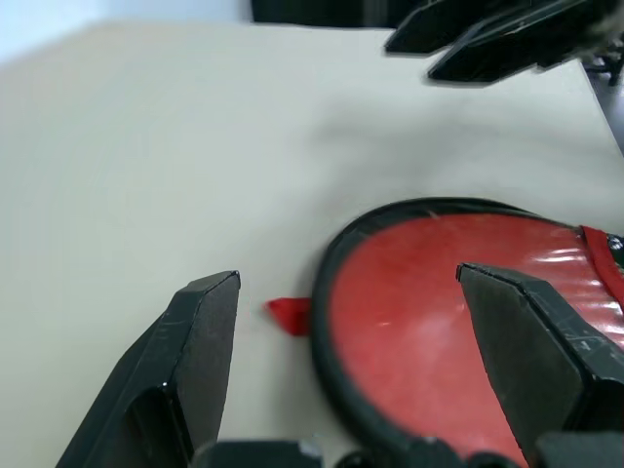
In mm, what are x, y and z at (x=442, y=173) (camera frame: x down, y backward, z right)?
(-49, -304, 103)

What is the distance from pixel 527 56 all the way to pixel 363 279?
0.13m

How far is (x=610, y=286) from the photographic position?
208mm

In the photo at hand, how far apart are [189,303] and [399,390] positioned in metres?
0.12

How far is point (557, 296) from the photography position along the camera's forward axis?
0.245 feet

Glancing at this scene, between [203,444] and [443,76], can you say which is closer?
[203,444]

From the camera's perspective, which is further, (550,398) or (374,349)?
(374,349)

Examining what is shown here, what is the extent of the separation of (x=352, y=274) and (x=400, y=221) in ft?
0.18

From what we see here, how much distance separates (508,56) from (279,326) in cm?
17.4

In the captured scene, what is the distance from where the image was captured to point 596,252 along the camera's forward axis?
223mm

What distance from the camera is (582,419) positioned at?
6.2cm

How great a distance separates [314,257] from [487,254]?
104 millimetres

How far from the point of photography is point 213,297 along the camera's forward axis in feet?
0.28

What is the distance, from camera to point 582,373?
6.1 centimetres

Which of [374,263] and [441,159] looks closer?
[374,263]

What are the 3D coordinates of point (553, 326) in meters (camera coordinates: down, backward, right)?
(0.016, -0.068, 0.043)

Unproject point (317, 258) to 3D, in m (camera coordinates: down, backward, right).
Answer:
(0.015, -0.241, 0.003)

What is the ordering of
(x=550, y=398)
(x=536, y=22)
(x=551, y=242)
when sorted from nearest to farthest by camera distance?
(x=550, y=398)
(x=536, y=22)
(x=551, y=242)

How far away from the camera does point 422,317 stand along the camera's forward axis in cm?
19.5

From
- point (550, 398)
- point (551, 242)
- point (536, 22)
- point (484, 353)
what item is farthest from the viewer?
point (551, 242)

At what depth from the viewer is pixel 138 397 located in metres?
0.06

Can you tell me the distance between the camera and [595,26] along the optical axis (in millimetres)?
166

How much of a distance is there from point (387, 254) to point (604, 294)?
4.70 inches
